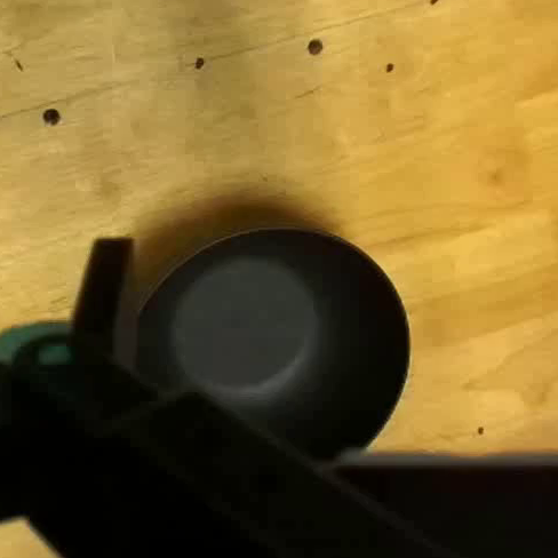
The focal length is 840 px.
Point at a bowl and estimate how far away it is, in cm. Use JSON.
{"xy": [247, 325], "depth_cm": 52.8}
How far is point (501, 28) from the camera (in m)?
0.502
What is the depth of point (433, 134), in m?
0.512
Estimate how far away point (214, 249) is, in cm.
49.9
